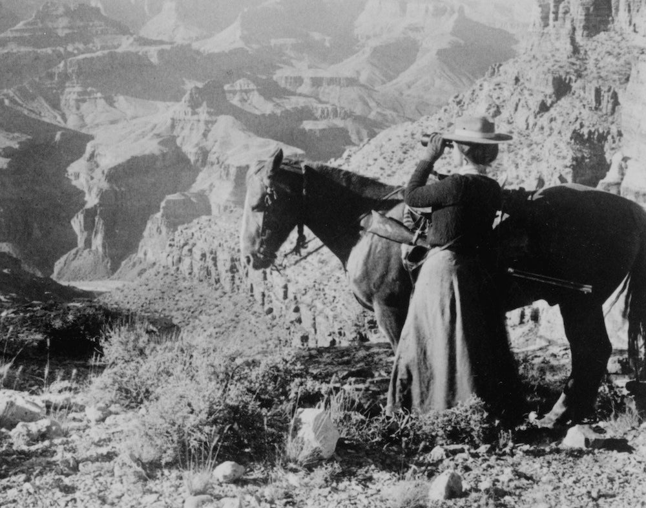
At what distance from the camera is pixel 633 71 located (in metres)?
48.0

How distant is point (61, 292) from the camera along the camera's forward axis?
187 feet

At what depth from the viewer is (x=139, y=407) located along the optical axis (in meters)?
5.96

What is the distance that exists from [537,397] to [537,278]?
5.43ft

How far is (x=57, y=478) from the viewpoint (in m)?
4.38

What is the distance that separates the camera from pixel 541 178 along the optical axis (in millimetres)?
38625

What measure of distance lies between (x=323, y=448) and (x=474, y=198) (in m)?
2.20

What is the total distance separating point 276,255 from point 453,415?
2.41 meters

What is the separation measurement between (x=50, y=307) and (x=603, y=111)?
4806 cm

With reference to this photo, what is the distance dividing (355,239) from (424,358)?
1.51m

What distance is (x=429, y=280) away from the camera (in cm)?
517

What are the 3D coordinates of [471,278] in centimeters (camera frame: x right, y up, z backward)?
(117, -19, -513)

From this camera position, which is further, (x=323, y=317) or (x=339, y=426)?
(x=323, y=317)

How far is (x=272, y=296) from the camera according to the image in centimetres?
4278

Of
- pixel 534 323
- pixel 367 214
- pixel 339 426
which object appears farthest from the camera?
pixel 534 323

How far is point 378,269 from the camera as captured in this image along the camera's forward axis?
595 cm

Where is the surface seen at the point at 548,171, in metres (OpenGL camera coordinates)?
(13.85, 5.05, -40.06)

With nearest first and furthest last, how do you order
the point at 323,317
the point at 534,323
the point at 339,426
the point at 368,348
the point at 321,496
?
the point at 321,496, the point at 339,426, the point at 368,348, the point at 534,323, the point at 323,317

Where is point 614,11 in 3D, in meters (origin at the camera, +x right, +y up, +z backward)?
(26.79, 22.27, -60.12)

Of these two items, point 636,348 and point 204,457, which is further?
point 636,348

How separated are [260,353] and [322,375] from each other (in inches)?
89.4

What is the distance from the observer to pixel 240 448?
486cm

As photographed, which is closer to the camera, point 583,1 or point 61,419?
point 61,419
